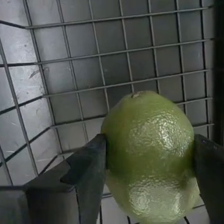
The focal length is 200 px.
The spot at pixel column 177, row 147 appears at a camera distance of 10 cm.
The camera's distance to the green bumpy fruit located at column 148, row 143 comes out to 10 cm.
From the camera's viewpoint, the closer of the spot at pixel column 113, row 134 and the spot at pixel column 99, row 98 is the spot at pixel column 113, row 134.
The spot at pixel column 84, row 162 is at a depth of 8 cm.
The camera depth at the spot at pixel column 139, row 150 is 10 cm.
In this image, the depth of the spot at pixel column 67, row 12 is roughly 18 cm.
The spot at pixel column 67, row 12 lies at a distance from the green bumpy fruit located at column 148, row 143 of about 14 cm.
